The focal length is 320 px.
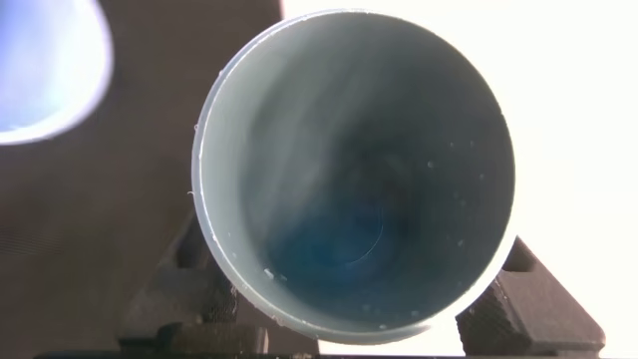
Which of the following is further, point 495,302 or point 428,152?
point 428,152

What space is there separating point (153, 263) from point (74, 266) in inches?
2.55

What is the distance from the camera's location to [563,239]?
391 mm

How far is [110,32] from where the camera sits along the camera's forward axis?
0.23 m

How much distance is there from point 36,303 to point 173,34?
22.5 cm

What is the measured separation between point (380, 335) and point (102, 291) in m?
0.27

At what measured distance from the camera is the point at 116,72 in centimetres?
23.6

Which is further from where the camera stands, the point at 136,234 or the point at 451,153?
the point at 136,234

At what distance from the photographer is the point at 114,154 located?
24.5 cm

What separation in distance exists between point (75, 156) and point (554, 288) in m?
0.27

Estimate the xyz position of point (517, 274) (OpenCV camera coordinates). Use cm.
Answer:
(4.9, 2.2, 7.8)

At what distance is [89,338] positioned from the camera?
0.25 meters

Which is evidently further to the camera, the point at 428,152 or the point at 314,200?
the point at 314,200

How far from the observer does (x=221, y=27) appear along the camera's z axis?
1.021ft

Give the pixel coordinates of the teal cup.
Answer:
(355, 171)

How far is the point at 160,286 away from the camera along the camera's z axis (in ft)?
0.24

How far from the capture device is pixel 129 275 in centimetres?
27.3

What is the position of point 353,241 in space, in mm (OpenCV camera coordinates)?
(16, 26, 142)
